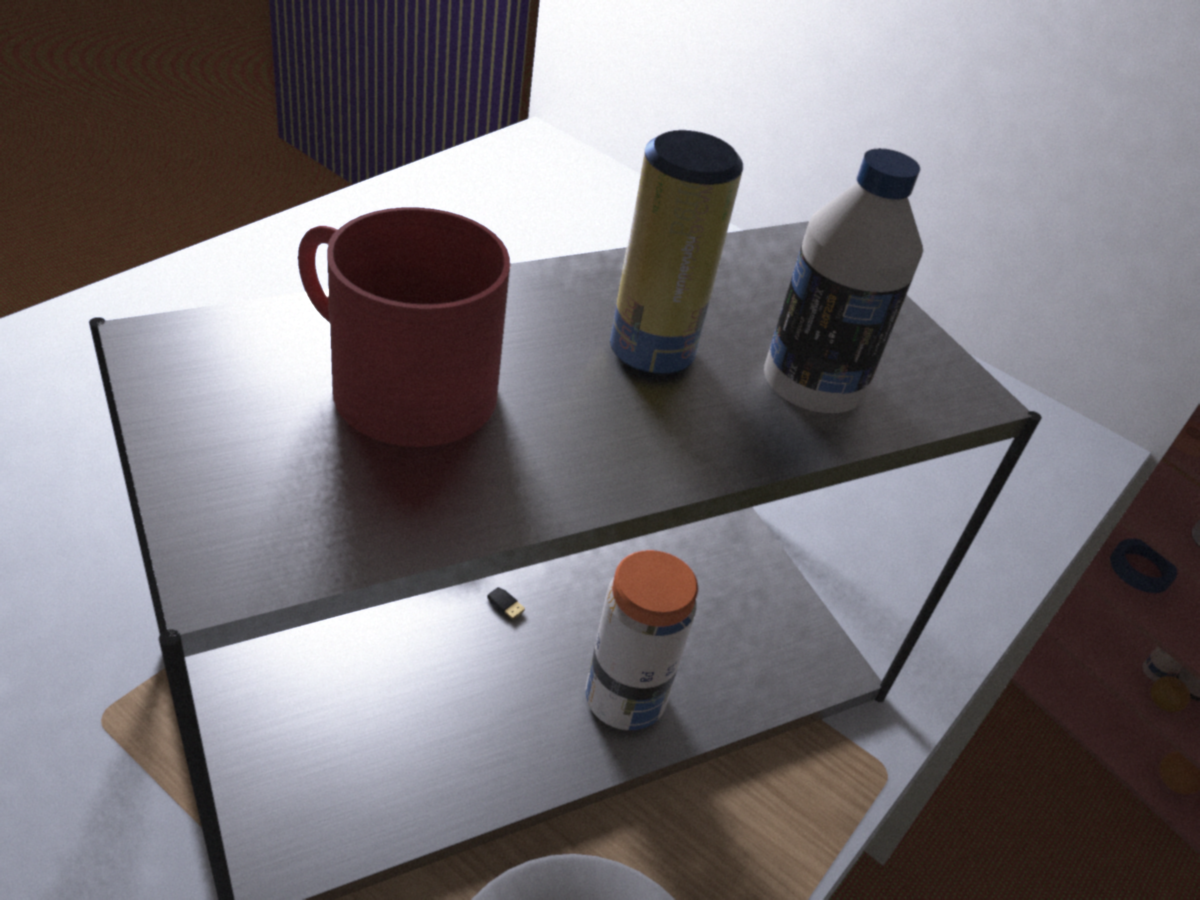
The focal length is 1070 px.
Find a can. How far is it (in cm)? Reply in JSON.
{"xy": [674, 249], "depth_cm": 57.4}
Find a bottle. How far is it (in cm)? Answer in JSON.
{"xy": [847, 288], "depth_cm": 57.5}
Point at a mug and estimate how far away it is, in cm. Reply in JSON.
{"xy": [404, 346], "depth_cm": 51.9}
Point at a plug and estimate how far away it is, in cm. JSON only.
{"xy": [505, 603], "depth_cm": 85.3}
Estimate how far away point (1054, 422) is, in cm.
116.8
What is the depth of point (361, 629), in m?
0.824
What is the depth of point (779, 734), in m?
0.826
